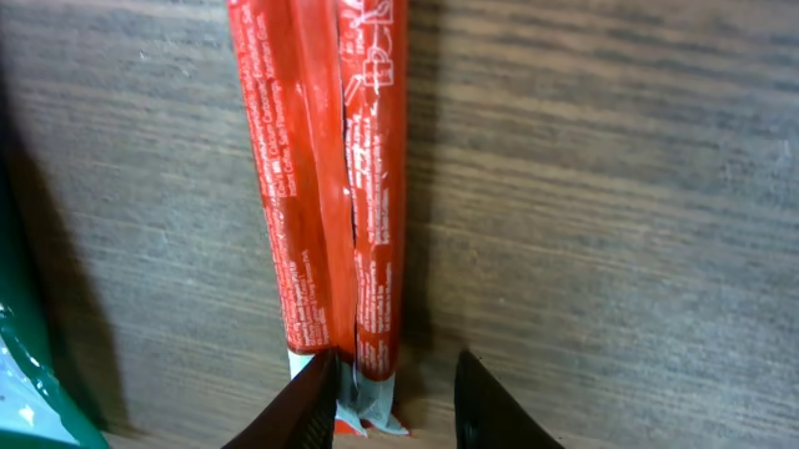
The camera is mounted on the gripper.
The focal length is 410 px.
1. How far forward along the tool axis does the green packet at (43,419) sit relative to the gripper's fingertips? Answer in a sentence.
In the gripper's forward direction, the gap from the tips to the green packet at (43,419) measures 1.4 centimeters.
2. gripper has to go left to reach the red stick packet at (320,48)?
yep
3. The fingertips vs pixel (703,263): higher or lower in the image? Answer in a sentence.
In the image, the fingertips appear lower than pixel (703,263).
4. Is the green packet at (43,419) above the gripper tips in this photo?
Nope.
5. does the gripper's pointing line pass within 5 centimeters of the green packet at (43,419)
nope
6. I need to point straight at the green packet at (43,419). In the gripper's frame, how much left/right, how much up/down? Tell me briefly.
You'd move 10.8 centimeters left and 3.5 centimeters down.
